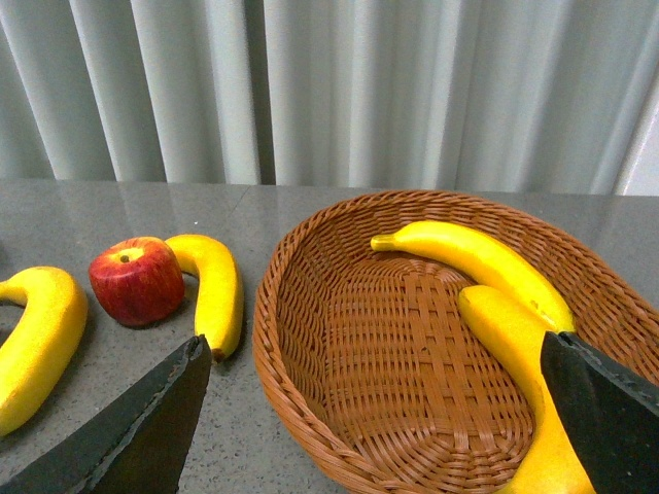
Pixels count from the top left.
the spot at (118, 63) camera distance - 57.3 centimeters.
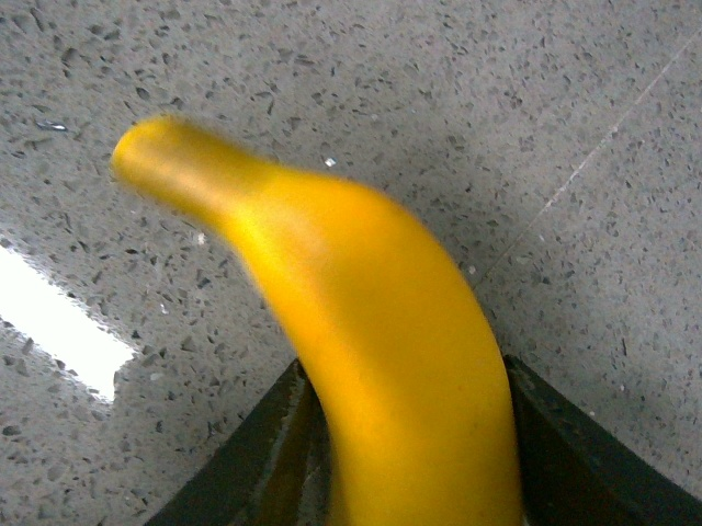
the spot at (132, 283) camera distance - 9.6 centimeters.
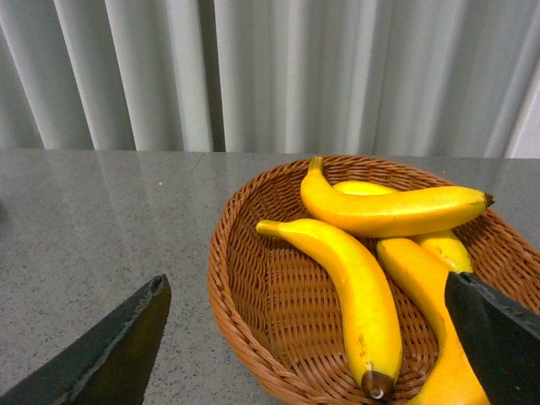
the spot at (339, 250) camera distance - 29.9 centimeters.
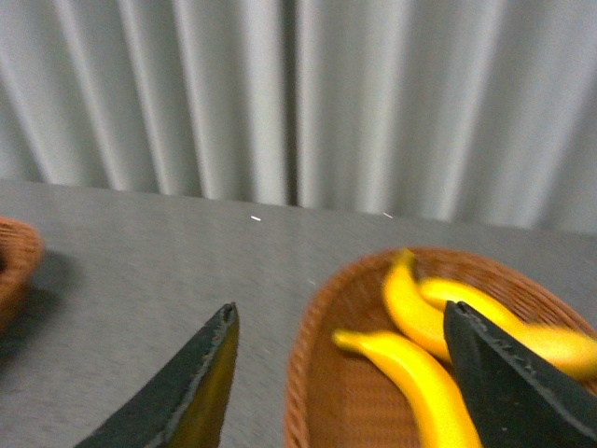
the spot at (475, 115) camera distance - 51.3 centimeters.
